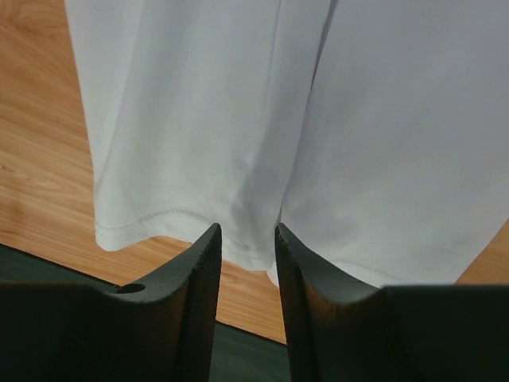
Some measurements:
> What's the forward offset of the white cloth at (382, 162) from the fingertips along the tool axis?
2.5 cm
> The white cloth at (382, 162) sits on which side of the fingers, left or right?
Right
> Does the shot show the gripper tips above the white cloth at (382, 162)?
No
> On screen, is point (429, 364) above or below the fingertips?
Below
